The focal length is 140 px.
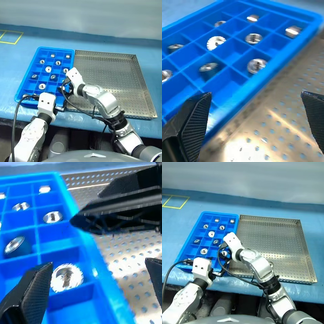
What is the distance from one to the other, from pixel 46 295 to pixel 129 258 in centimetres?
17.1

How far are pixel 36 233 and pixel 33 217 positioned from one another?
0.223 ft

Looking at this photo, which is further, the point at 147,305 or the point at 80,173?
the point at 80,173

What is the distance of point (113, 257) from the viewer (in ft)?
0.751

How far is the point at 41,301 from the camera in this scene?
0.080 meters

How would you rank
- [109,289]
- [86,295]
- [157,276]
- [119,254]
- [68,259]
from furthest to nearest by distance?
[119,254]
[68,259]
[86,295]
[109,289]
[157,276]

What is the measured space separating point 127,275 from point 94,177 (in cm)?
32.0

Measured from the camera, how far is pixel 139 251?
23.9 cm

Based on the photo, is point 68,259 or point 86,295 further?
point 68,259

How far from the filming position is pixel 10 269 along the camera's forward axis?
0.175 metres

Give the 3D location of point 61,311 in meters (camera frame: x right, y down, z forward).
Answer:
(-0.021, 0.076, 0.156)

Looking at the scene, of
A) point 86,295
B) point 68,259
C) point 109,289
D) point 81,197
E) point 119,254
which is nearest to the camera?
point 109,289

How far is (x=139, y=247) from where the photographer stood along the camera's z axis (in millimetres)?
247

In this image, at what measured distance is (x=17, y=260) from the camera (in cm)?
17.0

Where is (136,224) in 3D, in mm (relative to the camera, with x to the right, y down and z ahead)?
(38, -13, 95)

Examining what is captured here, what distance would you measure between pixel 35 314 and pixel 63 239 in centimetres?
17.3

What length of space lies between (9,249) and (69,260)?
0.083m

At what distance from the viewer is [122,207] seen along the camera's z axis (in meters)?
0.089

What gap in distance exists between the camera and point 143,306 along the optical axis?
0.173 meters

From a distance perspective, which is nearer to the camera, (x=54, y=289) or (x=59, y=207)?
(x=54, y=289)

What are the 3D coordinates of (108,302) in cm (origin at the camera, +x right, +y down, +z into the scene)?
(2.2, 4.9, 11.4)

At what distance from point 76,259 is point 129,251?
99mm

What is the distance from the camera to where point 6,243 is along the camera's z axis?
0.211 metres
